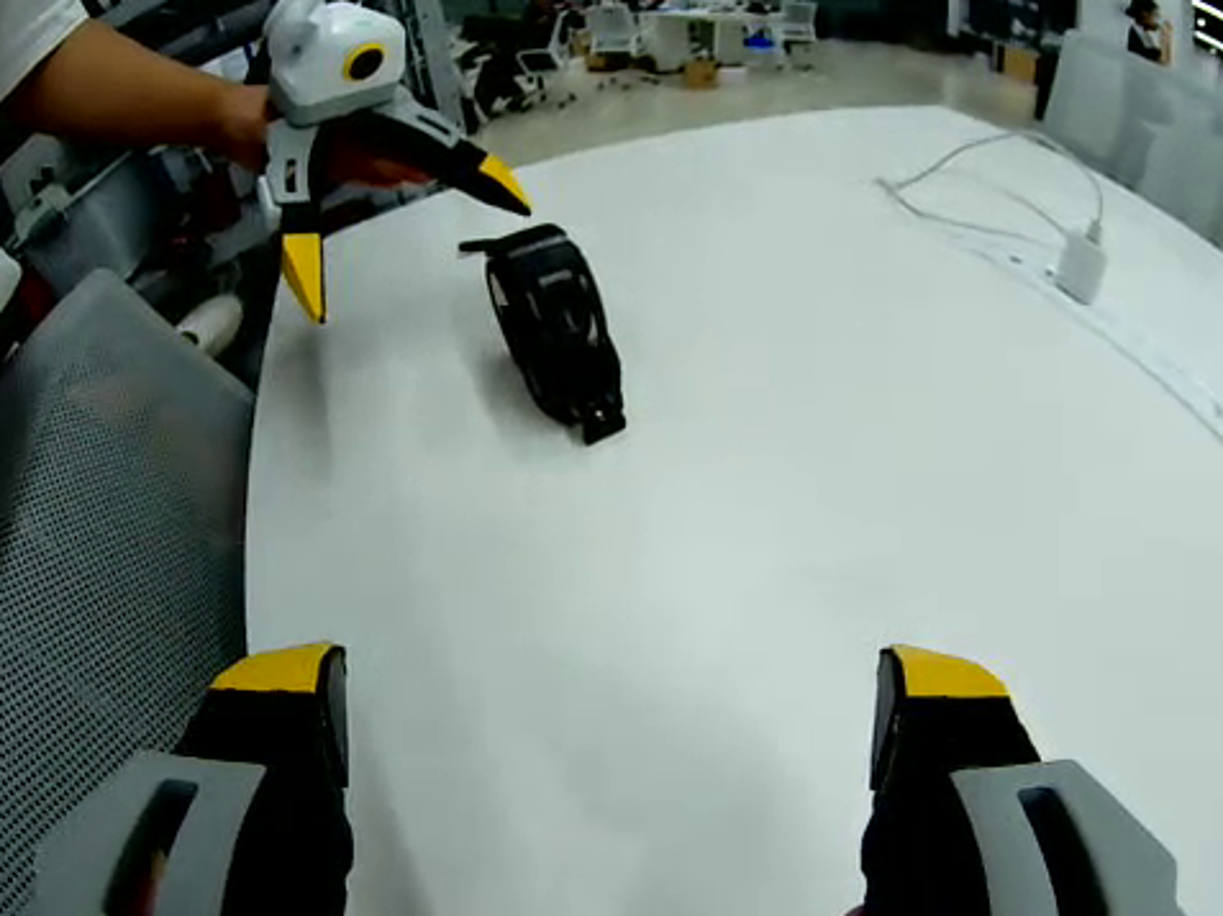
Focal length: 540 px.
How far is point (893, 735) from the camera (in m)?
0.071
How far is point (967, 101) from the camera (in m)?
3.175
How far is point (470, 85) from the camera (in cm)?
335.7
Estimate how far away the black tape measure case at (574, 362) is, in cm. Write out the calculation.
Actual size: about 10.9 cm
Endpoints: (513, 233), (609, 435)
Apparent size = sqrt((609 - 513)^2 + (435 - 233)^2) = 224 px
Distance = focal length * actual size / apparent size = 540 * 10.9 / 224 = 26.3 cm
